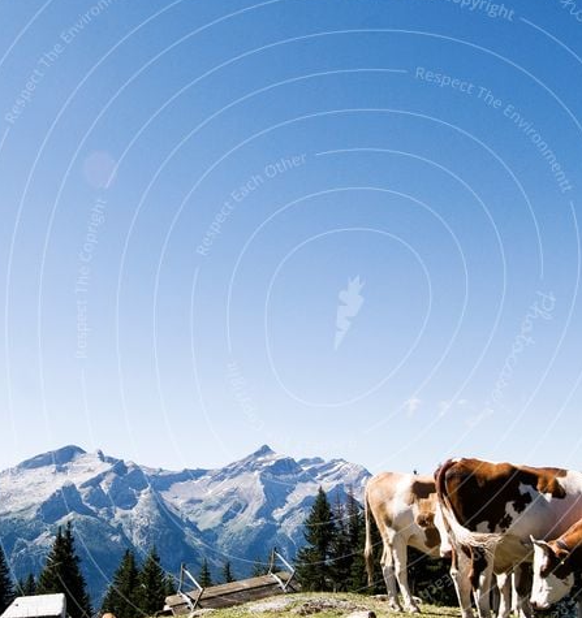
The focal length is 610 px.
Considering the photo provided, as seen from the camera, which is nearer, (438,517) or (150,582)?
(438,517)

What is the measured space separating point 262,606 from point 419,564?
92.7 feet

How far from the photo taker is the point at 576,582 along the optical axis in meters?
13.4

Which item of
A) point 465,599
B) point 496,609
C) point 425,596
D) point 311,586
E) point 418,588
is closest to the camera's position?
point 465,599

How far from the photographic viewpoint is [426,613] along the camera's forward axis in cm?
1835

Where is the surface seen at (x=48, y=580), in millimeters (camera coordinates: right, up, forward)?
(-21230, -24594, 54621)

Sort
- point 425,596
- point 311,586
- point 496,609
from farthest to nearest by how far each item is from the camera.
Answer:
point 311,586 > point 425,596 > point 496,609

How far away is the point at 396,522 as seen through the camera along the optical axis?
20.3m

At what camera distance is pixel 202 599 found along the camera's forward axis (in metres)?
24.9

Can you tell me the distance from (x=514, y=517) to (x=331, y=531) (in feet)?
158

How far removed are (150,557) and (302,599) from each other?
53.7 metres

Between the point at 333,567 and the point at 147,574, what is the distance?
22.7m

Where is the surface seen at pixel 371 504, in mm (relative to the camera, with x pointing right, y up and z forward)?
(3003, -7326, 21666)

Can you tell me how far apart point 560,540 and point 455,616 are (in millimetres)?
6004

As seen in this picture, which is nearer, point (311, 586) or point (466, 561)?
point (466, 561)

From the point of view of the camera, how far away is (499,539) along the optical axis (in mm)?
15432

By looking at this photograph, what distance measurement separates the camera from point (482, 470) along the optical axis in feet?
52.6

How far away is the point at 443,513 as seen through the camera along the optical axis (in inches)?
637

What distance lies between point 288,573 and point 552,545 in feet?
67.6

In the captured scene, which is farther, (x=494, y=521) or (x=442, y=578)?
(x=442, y=578)

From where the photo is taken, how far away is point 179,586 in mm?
27220

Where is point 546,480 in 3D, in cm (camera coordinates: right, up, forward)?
(722, -497, 1627)

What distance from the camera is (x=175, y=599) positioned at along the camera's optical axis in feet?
89.6
